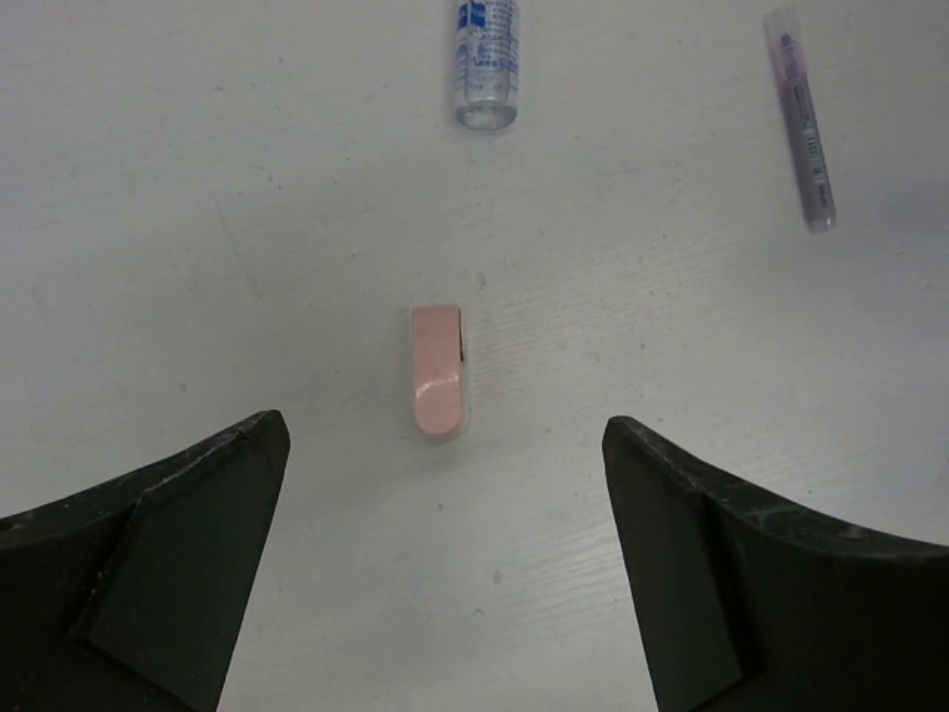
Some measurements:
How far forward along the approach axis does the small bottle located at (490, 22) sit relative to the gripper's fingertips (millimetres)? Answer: 237
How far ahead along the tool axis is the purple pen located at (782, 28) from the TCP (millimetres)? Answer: 255
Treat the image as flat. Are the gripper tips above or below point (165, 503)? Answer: above
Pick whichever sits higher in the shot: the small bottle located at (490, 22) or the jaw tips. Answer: the small bottle located at (490, 22)
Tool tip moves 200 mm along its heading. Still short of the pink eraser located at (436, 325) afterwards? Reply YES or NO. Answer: NO
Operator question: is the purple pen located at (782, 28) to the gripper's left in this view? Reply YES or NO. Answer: NO
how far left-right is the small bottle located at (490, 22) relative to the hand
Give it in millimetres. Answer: right by 17
